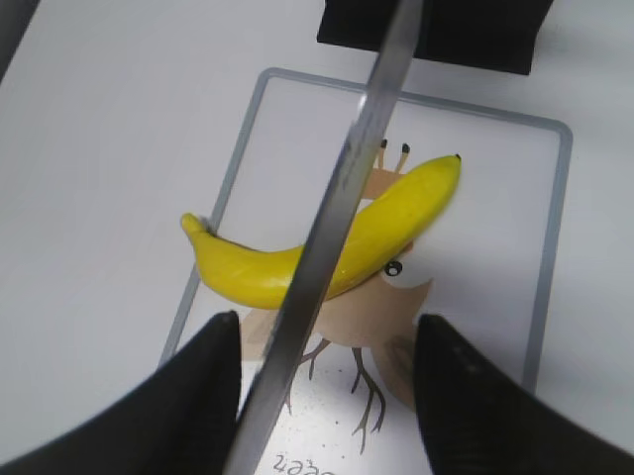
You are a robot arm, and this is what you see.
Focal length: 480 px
The separation between the fingertips and the banana measures 17 centimeters.
